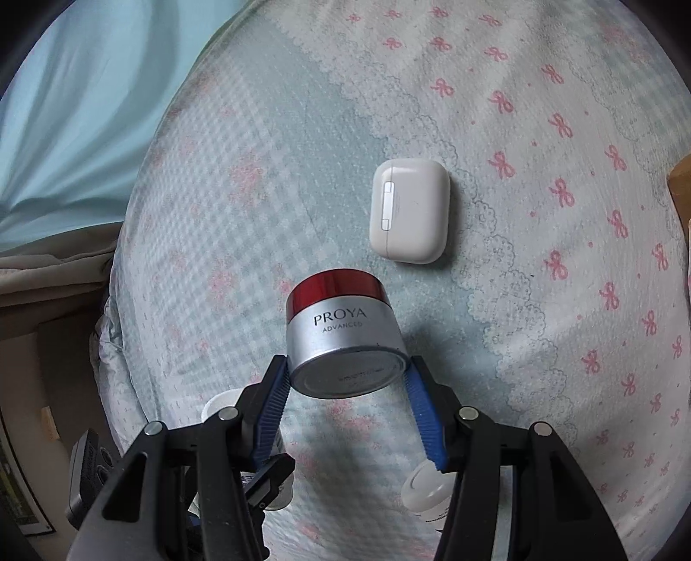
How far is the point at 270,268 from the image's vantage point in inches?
8.27

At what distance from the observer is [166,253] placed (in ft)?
1.061

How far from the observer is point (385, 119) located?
14.0 cm

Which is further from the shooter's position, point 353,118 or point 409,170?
point 353,118

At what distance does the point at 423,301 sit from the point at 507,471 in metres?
0.135

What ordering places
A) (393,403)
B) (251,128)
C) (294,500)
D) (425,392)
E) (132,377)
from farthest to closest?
(132,377) > (294,500) > (251,128) > (393,403) > (425,392)

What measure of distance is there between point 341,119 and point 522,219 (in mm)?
132

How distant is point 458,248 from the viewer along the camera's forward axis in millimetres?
134

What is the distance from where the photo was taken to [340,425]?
19.8 cm

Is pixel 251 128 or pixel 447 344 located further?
pixel 251 128

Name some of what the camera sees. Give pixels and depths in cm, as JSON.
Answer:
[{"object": "smooth white plastic case", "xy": [407, 211], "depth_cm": 12.8}]

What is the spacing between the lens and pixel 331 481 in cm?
21.9

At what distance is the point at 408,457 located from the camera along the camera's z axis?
0.169m

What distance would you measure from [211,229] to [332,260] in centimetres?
15.7

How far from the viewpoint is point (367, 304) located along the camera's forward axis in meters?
0.108

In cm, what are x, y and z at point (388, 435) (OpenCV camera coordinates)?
(3.2, 10.4, 17.5)

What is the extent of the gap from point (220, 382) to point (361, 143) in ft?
0.982

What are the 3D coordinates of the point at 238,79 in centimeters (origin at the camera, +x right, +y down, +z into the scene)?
(-11.7, -23.7, 20.2)
